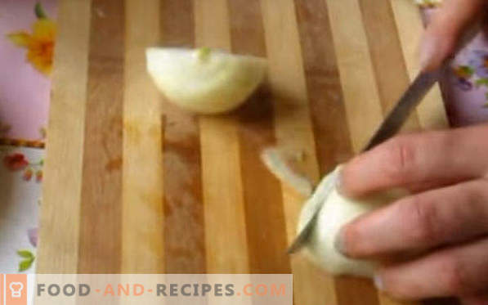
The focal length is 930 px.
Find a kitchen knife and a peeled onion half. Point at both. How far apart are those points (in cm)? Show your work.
Kitchen knife: at (380, 136), depth ≈ 52.6 cm
Peeled onion half: at (204, 78), depth ≈ 54.5 cm
Difference in the image plane ≈ 10.6 cm
Depth difference = 54.5 - 52.6 = 1.9 cm
Straight-line distance = sqrt(difference in the image plane^2 + depth difference^2) = sqrt(10.6^2 + 1.9^2) = 10.8 cm
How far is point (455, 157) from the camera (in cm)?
48.4
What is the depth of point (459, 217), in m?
0.47
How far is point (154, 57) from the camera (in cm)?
55.7
